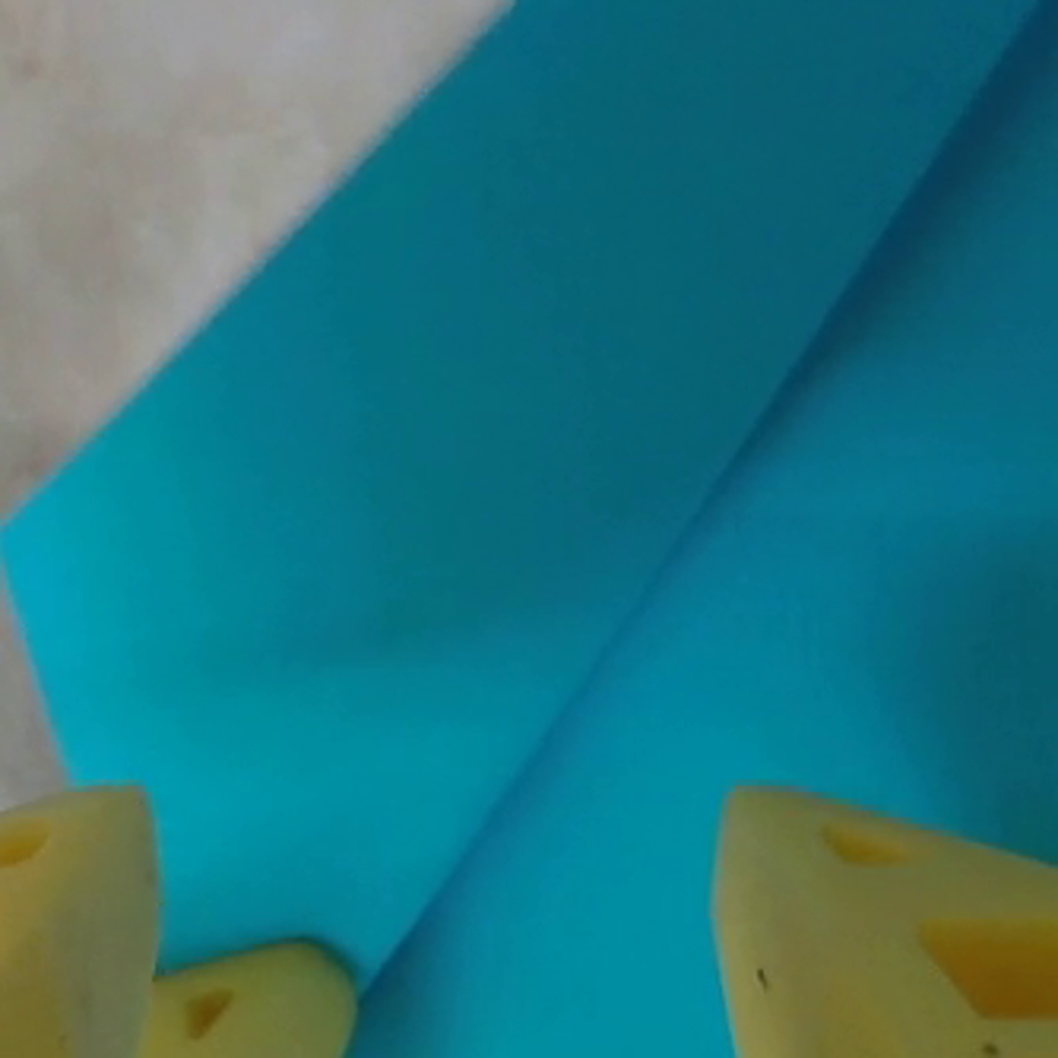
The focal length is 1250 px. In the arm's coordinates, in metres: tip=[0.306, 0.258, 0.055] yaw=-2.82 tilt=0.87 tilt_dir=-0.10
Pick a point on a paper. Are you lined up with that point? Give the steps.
Paper: pixel (1046, 574)
Going straight down, the gripper lands at: (757, 696)
Gap right in the image ≈ 0.026 m
Gap up in the image ≈ 0.018 m
Image right, in the arm's axes = (cos(yaw), sin(yaw)) = (cos(-2.82), sin(-2.82)) = (-0.949, -0.316)
Image up, in the arm's axes = (-sin(yaw), cos(yaw)) = (0.316, -0.949)
Move = gap right × image right + gap up × image up = 0.026 × (-0.949, -0.316) + 0.018 × (0.316, -0.949) = (-0.019, -0.025) m
New position = tip + move = (0.306, 0.258) + (-0.019, -0.025) = (0.287, 0.233) m
Length of the move = √((-0.019)² + (-0.025)²) = 0.031 m
Lined up (within 0.02 m)? 0.031 ≥ 0.02, so no
